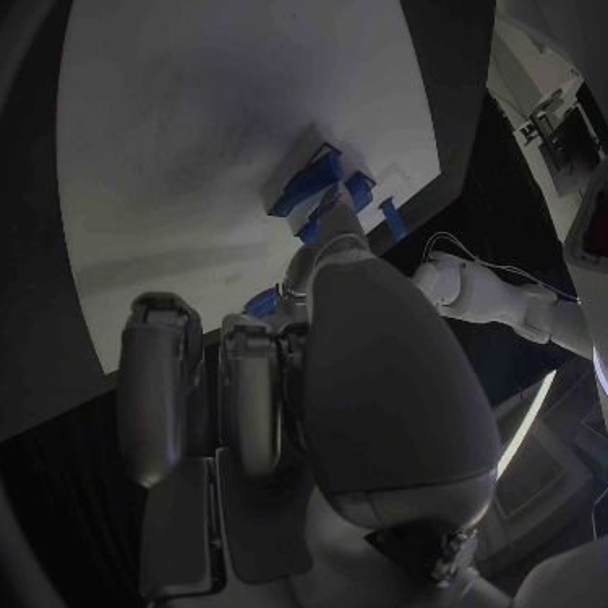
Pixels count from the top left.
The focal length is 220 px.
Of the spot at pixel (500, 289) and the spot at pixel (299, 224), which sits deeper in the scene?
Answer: The spot at pixel (500, 289).
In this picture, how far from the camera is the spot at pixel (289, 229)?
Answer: 214 millimeters.
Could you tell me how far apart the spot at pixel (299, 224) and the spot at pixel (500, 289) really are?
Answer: 555 millimeters.
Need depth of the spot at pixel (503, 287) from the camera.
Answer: 409 millimeters.
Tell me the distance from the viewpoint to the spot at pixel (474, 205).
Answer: 1006 millimeters.
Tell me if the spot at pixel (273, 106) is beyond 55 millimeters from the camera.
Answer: Yep.
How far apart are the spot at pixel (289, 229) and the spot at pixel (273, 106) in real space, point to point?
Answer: 125 millimeters.
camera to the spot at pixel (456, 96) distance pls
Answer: 133 millimeters.
